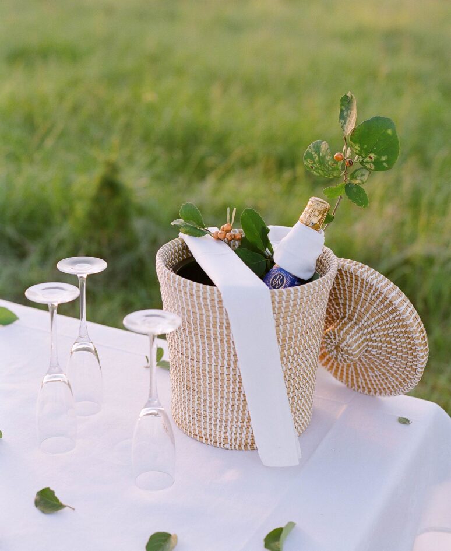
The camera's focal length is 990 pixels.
What's the depth to the woven basket near <217, 354> (m)? 1.28
Teleop here, how wide is the woven basket near <217, 354> so I can set the jaws (m)? 0.30
Could you tell me the width of the woven rattan lid near <372, 334> (m)? 0.21
What's your best estimate of how long the wine glass near <153, 413> is (m)? 0.22
